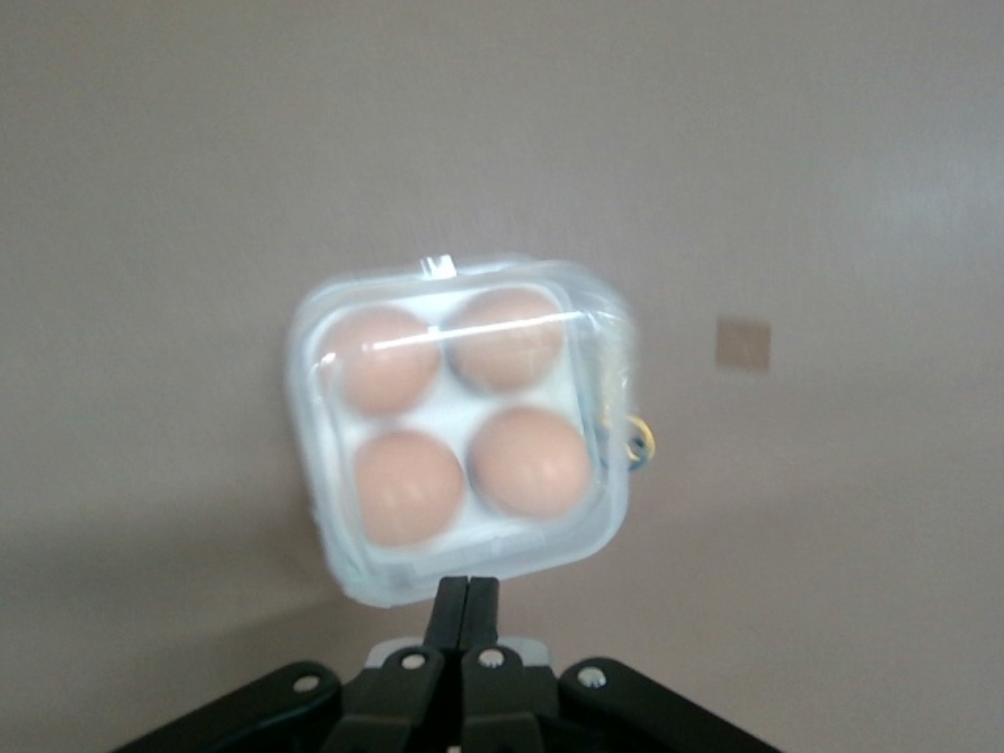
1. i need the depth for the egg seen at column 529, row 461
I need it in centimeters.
21
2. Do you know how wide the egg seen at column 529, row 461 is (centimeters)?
4
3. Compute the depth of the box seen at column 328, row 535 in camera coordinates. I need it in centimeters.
21
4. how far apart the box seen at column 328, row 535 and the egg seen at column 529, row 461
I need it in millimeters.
75
